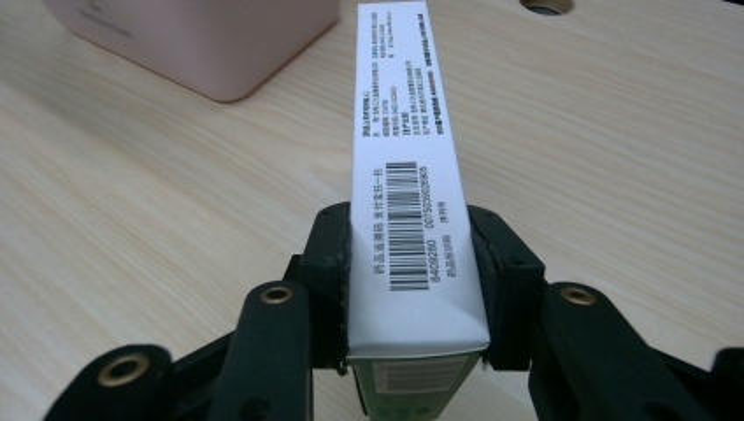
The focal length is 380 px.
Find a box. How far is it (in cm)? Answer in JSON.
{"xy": [416, 320], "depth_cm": 7.9}
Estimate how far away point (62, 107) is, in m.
0.273
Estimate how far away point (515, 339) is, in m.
0.077
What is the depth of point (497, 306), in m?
0.075
